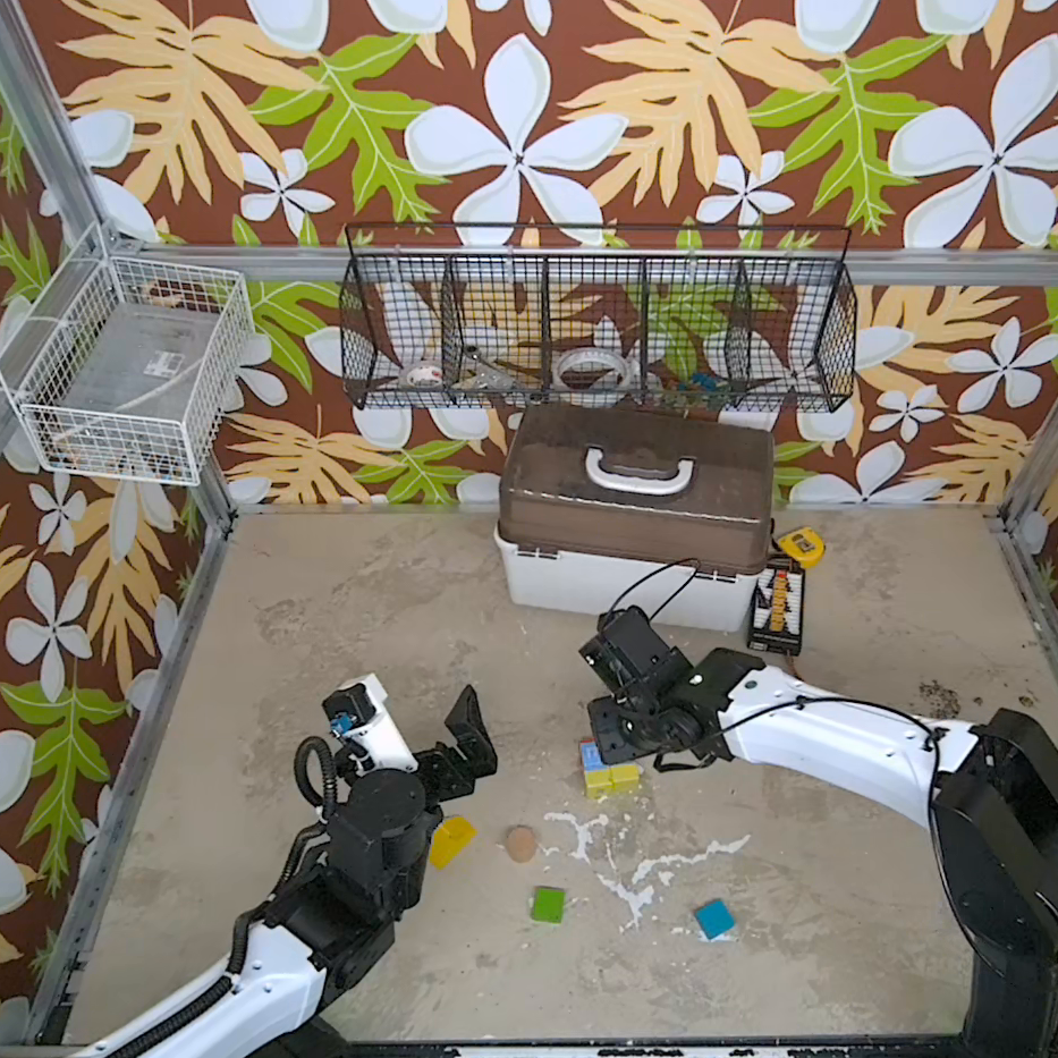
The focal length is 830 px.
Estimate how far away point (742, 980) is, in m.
0.832
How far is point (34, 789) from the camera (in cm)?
83.8
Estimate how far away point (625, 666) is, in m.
0.716
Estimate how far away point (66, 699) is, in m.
0.896
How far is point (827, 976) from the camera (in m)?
0.825
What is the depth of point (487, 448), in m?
1.185
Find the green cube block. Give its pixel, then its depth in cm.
(548, 903), 86.8 cm
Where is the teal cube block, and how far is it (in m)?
(716, 919), 0.859 m
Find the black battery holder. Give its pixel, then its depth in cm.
(778, 602), 110.3 cm
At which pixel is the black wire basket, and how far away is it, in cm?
(549, 318), 98.5 cm
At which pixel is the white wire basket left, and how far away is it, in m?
(135, 369), 0.873 m
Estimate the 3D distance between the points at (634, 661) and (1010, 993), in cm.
35.7
